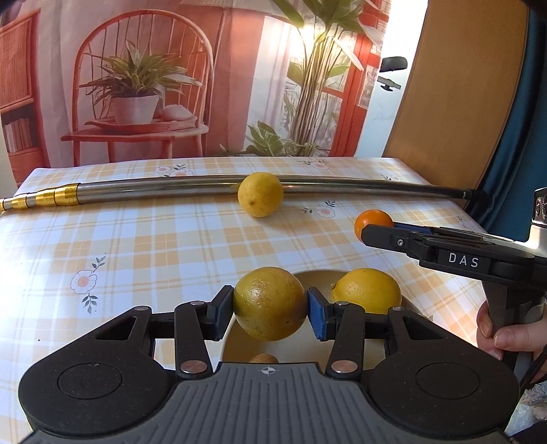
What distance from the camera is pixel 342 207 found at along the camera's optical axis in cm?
38.4

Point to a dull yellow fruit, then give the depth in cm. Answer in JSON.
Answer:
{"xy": [269, 304], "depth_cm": 12.4}

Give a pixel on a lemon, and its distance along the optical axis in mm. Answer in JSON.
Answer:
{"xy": [367, 290], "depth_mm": 193}

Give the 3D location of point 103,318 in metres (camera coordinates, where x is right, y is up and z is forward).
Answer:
(-0.146, -0.078, 0.181)

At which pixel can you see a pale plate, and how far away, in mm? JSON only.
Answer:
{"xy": [316, 278], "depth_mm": 232}

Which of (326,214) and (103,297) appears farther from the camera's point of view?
(326,214)

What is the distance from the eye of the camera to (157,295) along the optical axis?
0.215 m

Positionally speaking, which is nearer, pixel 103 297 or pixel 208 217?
pixel 103 297

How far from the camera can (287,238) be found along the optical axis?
0.306 m

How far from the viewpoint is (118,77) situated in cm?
50.2

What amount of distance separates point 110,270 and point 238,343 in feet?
0.502

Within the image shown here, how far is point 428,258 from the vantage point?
0.470 feet

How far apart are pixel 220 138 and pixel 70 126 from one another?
1.561 ft

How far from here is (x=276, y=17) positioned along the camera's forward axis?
50.0 cm

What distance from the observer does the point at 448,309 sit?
25.0 cm

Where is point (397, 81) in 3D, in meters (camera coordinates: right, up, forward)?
(0.519, 0.606, 0.811)

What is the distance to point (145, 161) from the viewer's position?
0.408 meters

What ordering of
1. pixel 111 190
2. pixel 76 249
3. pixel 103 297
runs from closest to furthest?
1. pixel 103 297
2. pixel 76 249
3. pixel 111 190

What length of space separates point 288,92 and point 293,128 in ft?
0.388

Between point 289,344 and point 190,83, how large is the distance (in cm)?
66.2
